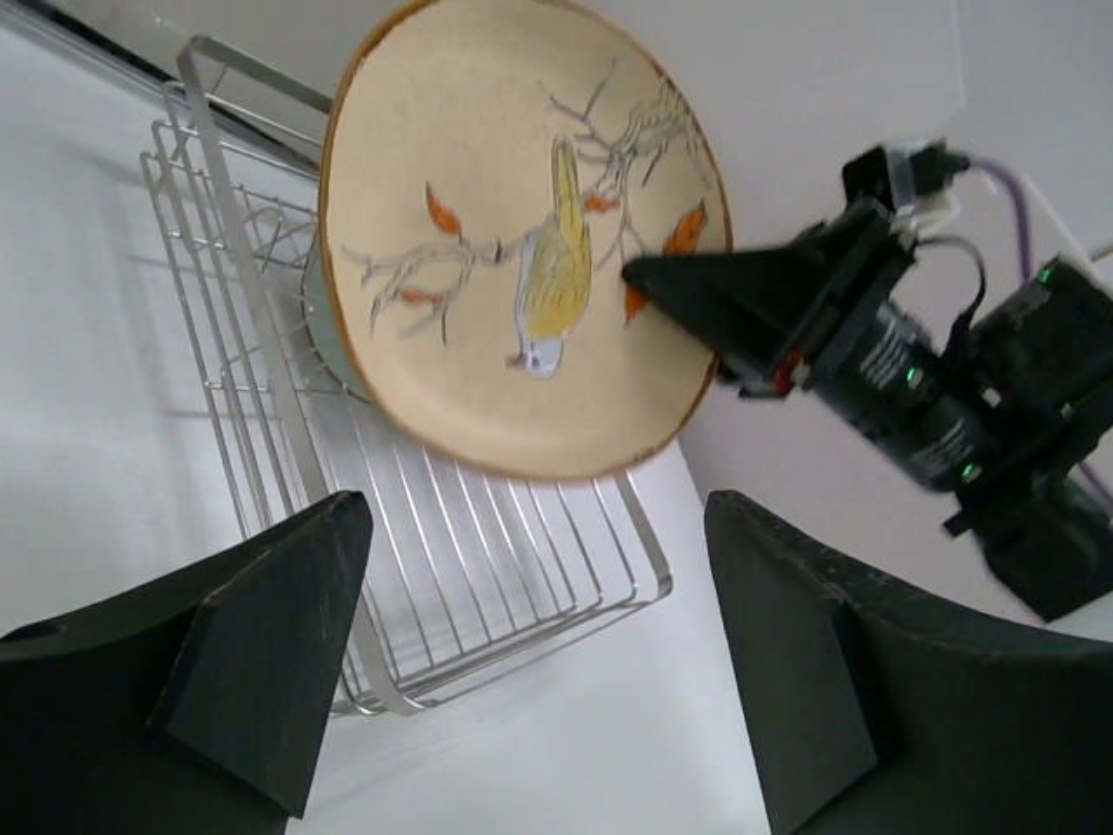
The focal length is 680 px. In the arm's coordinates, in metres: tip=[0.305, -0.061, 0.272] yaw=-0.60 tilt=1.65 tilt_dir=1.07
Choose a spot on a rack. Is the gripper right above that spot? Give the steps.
Rack: at (226, 366)
Where the gripper would land: (55, 785)
Gap right in the image ≈ -0.022 m, after correcting for the viewing angle (in raw pixels, the point is right of the landing spot)
Gap up in the image ≈ 0.243 m
Image right, in the arm's axes = (cos(yaw), sin(yaw)) = (cos(-0.60), sin(-0.60)) = (0.825, -0.565)
Image up, in the arm's axes = (-sin(yaw), cos(yaw)) = (0.565, 0.825)
Move = gap right × image right + gap up × image up = -0.022 × (0.825, -0.565) + 0.243 × (0.565, 0.825) = (0.119, 0.213) m
Goal = tip + move = (0.305, -0.061) + (0.119, 0.213) = (0.424, 0.152) m
Distance to move = √(0.119² + 0.213²) = 0.244 m
Lined up (within 0.02 m)? 0.244 ≥ 0.02, so no
